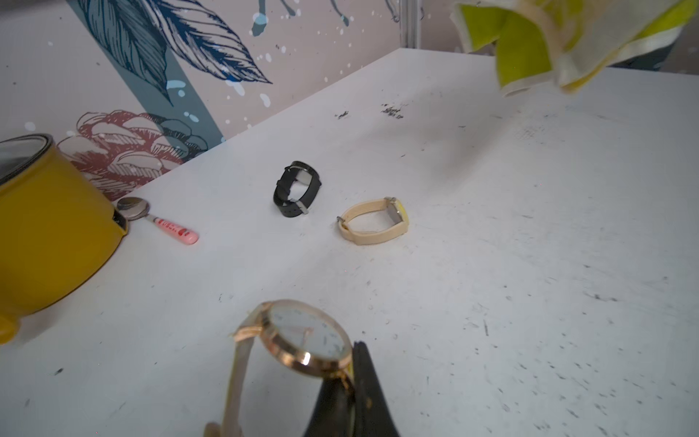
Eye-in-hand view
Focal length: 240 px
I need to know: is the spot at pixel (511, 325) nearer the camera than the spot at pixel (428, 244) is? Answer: yes
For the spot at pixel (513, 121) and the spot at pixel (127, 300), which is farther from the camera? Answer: The spot at pixel (513, 121) lies farther out.
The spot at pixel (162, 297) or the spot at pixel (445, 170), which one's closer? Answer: Should be the spot at pixel (162, 297).
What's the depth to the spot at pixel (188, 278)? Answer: I'd say 265 millimetres.
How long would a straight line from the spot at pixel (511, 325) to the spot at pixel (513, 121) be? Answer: Around 287 millimetres, point to point.
